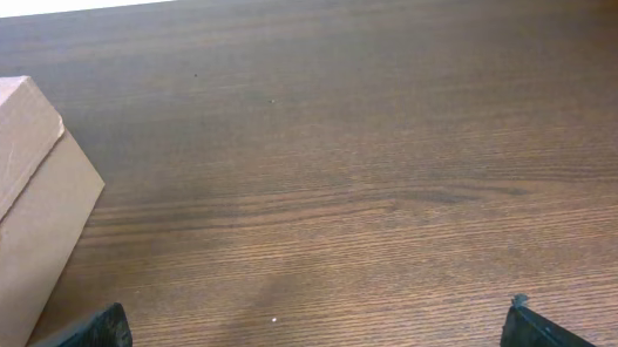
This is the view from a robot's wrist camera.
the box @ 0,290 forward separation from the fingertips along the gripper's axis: 8.9 centimeters
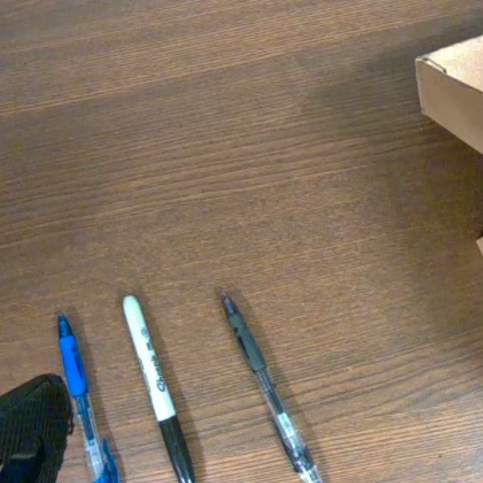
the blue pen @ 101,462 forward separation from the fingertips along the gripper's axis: 12.0 centimeters
